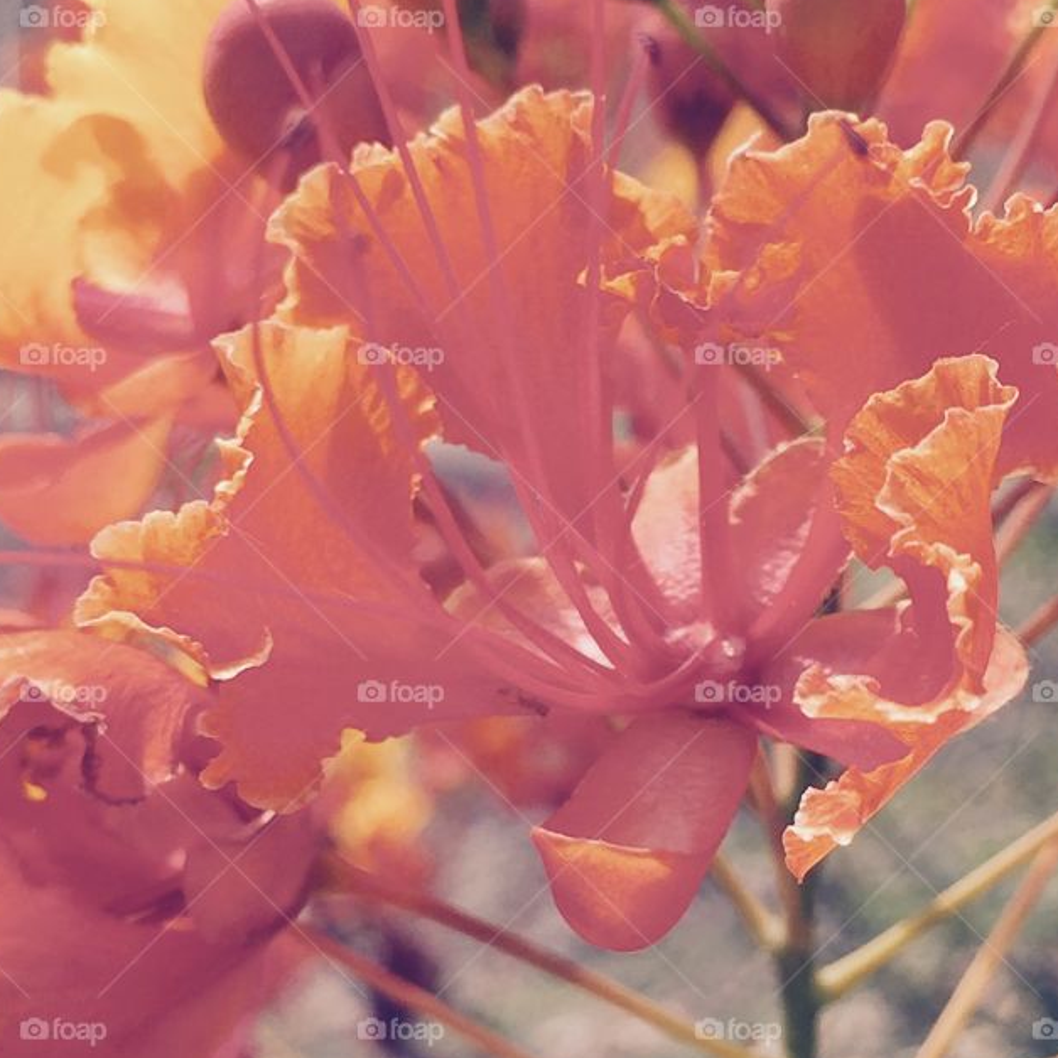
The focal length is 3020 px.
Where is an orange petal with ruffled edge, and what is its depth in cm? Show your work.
Pixel: (944, 584)
Opposite edges: (805, 873), (966, 360)
Size in pixels = sqrt((966 - 805)^2 + (873 - 360)^2) = 538 px
True size ≈ 2.4 cm
Distance from the camera = focal length * true size / size in pixels = 3020 * 2.4 / 538 = 13.5 cm
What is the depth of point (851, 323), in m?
0.142
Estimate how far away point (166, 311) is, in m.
0.166
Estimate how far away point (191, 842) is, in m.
0.154
